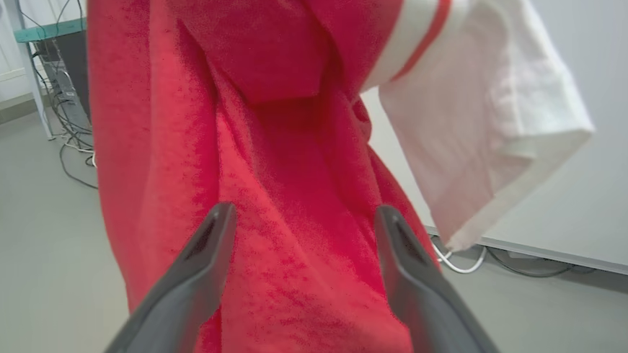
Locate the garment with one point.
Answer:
(282,229)

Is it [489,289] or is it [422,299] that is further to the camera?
[489,289]

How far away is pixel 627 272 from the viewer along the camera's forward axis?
1.949 feet

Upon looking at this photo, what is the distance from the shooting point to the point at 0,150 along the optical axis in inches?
65.62

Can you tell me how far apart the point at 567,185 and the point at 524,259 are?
0.739 ft

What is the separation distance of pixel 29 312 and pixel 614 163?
1.152 metres

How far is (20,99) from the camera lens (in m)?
2.086

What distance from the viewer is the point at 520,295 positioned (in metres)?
0.657

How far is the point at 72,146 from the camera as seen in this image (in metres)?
1.595

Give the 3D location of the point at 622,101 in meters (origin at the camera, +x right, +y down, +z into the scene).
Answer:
(0.434, -0.107, 0.494)

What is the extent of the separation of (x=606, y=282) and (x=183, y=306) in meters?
0.857

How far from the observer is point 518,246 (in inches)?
26.12

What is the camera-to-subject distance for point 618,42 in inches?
18.37

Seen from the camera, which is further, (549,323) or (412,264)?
(549,323)

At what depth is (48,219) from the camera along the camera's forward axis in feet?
3.513

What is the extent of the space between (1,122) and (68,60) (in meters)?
0.984

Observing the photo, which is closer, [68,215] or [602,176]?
[602,176]

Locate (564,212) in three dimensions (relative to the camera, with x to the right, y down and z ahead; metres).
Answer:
(0.428, 0.061, 0.598)
